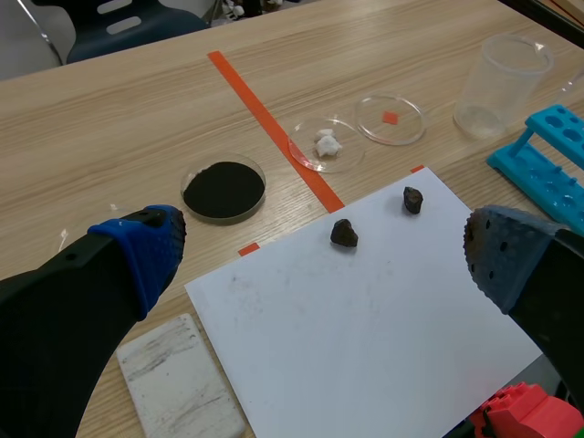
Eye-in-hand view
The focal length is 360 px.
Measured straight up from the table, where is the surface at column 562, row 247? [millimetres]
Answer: 242 mm
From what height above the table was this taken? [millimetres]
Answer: 304 mm
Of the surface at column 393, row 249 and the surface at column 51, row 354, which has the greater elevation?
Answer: The surface at column 51, row 354
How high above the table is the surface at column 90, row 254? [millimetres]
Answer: 234 mm
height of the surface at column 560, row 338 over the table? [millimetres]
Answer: 228 mm
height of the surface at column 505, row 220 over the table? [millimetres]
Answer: 233 mm
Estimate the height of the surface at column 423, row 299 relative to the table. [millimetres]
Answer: 0 mm
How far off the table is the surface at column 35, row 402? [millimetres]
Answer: 230 mm
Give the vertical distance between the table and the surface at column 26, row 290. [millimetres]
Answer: 243 mm
